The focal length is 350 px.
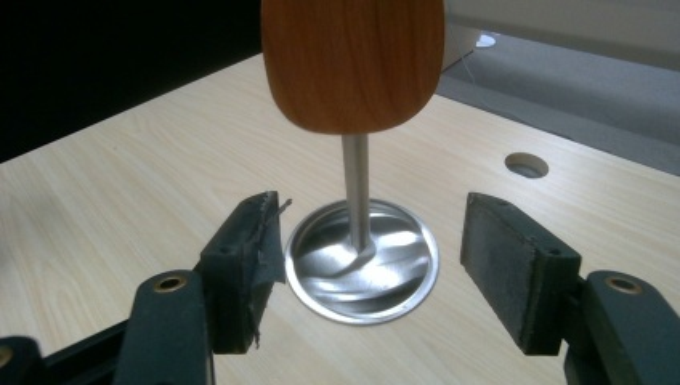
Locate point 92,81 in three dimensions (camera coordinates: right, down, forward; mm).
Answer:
(-586, -264, 820)

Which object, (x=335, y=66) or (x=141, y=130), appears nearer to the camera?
(x=335, y=66)

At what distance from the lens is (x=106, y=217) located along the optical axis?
1.286ft

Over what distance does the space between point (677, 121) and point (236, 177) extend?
1.94 metres

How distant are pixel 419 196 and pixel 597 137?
148.7cm

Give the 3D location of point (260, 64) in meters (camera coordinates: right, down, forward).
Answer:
(-0.146, -0.236, 0.647)

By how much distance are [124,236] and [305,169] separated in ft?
0.69

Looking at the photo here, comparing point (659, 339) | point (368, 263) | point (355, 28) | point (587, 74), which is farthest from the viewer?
point (587, 74)

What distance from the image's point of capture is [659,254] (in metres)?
0.32

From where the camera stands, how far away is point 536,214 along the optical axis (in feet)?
1.18

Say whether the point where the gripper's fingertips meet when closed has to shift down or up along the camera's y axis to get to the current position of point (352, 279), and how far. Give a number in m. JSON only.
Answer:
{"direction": "down", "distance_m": 0.072}

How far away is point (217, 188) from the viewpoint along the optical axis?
413mm

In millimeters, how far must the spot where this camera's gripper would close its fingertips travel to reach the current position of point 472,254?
34

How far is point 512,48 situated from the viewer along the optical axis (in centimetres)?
209.1

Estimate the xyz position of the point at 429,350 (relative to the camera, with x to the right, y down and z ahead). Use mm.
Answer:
(70, 123, 270)

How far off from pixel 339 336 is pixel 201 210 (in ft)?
0.69

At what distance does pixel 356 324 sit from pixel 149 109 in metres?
0.48

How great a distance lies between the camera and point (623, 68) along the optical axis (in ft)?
6.08

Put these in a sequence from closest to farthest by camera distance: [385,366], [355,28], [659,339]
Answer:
1. [659,339]
2. [355,28]
3. [385,366]

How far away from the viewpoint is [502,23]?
57.10 inches

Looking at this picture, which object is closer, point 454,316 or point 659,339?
point 659,339

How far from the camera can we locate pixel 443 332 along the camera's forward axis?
0.916 feet

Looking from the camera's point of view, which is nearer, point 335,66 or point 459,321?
point 335,66

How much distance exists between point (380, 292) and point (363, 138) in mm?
139

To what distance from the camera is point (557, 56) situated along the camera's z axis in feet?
6.51

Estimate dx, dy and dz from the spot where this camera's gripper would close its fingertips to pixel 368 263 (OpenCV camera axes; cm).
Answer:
(1.8, 6.0, 21.1)

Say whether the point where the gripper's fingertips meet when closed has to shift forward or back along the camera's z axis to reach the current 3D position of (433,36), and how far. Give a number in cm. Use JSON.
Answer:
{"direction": "forward", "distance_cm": 2.3}
